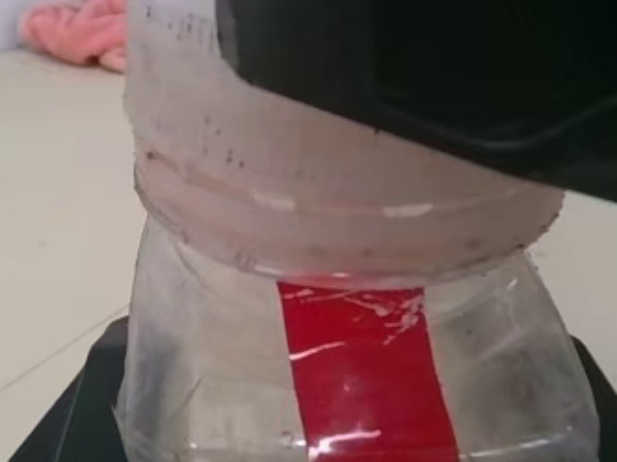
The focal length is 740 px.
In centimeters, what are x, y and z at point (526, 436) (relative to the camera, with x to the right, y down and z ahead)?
(1.7, 1.6, 5.8)

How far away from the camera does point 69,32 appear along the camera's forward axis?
72.6cm

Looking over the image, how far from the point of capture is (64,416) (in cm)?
6.9

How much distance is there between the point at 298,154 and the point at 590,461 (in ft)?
0.115

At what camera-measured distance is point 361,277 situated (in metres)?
0.060

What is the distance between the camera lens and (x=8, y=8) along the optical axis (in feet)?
2.462

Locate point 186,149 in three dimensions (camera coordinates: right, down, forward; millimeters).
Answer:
(-10, -6, 57)

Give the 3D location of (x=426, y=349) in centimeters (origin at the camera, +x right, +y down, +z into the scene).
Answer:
(1.0, 1.0, 6.0)

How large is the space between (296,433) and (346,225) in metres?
0.017

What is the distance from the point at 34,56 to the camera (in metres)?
0.750

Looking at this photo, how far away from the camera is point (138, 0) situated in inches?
2.34

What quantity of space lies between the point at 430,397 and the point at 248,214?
0.021 meters

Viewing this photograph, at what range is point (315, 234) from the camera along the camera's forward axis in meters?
0.058

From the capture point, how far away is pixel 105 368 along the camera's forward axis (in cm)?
7.3

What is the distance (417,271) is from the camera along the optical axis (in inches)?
2.36
